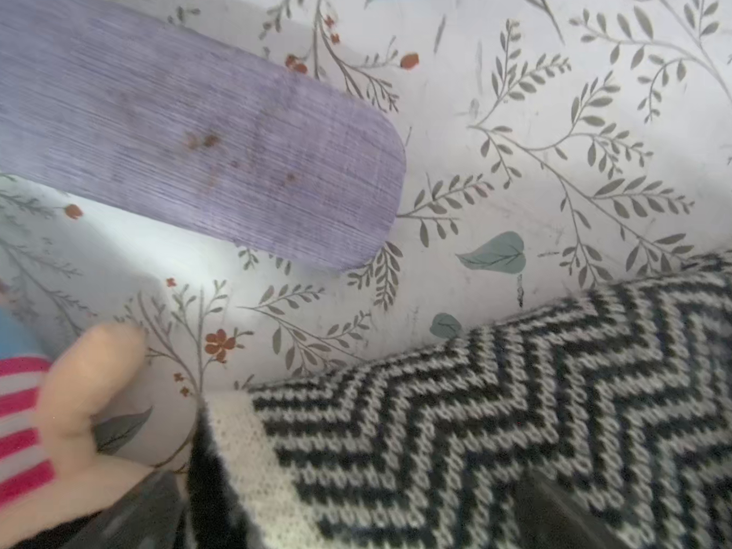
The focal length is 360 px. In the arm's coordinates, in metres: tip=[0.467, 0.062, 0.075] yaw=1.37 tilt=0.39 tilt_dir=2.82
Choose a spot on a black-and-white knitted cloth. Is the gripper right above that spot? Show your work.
Black-and-white knitted cloth: at (649, 387)
Where the gripper would land: (357, 489)
Error right in the picture ≈ 0.089 m
Error up in the picture ≈ 0.020 m
Picture right, in the arm's axes = (cos(yaw), sin(yaw)) = (cos(1.37), sin(1.37)) = (0.199, 0.980)
Picture up, in the arm's axes = (-sin(yaw), cos(yaw)) = (-0.980, 0.199)
Move = error right · picture right + error up · picture up = 0.089 · (0.199, 0.980) + 0.020 · (-0.980, 0.199) = (-0.002, 0.091) m
New position = tip + move = (0.467, 0.062) + (-0.002, 0.091) = (0.465, 0.153) m
Length of the move = √((-0.002)² + 0.091²) = 0.091 m
Lined up (within 0.02 m)? 0.091 ≥ 0.02, so no
